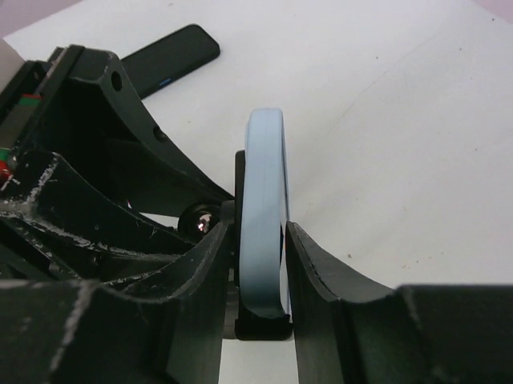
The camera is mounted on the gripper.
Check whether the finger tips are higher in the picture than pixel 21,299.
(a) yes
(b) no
a
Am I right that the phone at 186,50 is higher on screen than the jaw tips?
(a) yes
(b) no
a
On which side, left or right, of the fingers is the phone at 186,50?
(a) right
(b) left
b
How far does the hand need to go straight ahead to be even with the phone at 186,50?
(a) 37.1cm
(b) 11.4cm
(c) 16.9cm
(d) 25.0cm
a
